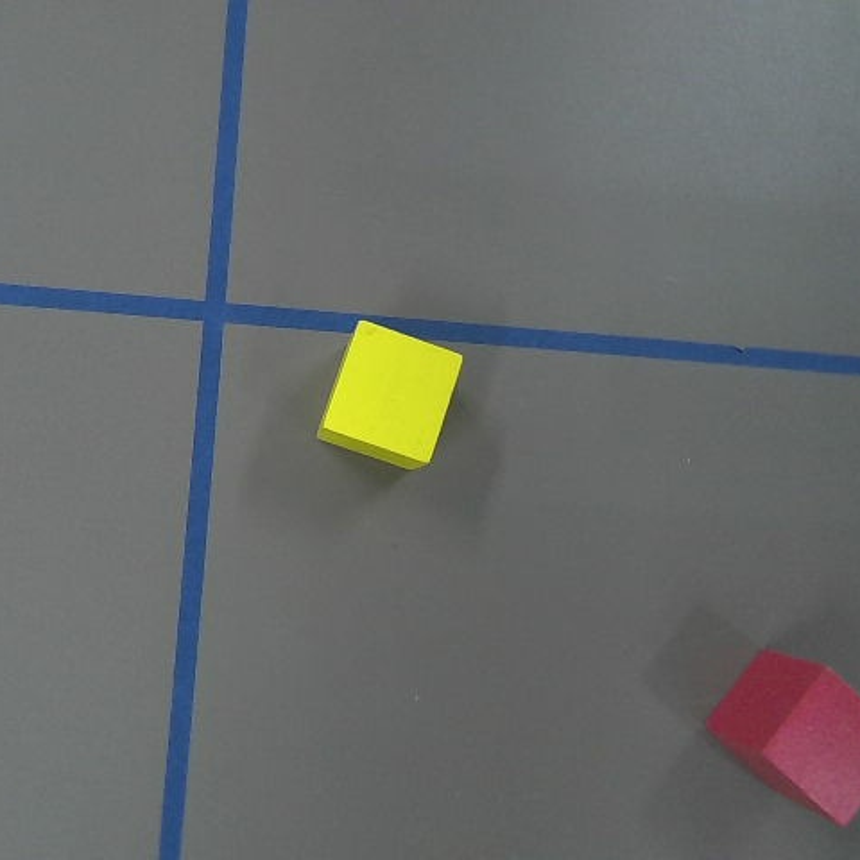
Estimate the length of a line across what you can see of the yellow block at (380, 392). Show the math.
True size ≈ 4.9 cm
Endpoints: (338, 378), (445, 415)
Size in pixels = √((445 - 338)² + (415 - 378)²) = 113 px
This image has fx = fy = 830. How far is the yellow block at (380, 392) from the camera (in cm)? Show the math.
Depth = focal length × true size / size in pixels = 830 × 4.9 / 113 = 36.0 cm
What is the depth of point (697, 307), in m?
0.426
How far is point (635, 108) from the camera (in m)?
0.432
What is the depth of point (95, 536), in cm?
39.2
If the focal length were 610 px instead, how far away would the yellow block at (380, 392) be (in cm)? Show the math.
Depth = focal length × true size / size in pixels = 610 × 4.9 / 113 = 26.5 cm
